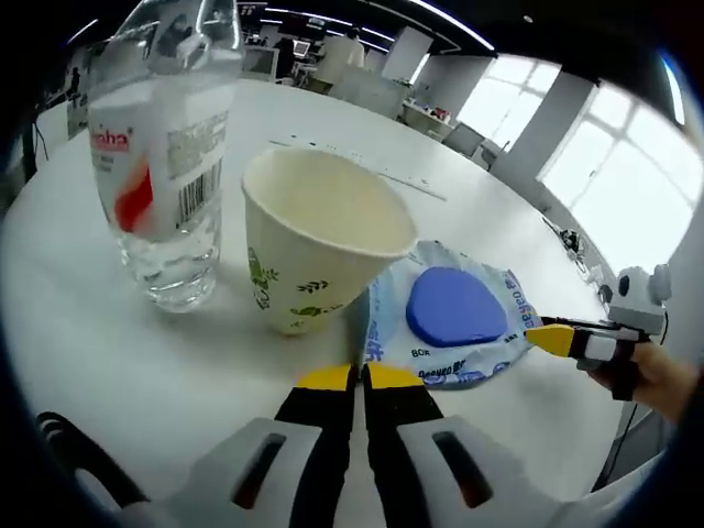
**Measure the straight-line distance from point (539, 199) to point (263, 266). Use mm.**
2776 mm

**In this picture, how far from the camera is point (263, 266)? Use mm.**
83 mm

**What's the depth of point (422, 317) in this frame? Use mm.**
152 mm

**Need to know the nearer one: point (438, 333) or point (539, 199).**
point (438, 333)

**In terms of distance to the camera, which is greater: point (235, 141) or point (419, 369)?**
point (235, 141)

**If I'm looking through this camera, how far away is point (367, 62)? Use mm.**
3892 mm

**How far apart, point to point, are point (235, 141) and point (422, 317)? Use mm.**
297 mm

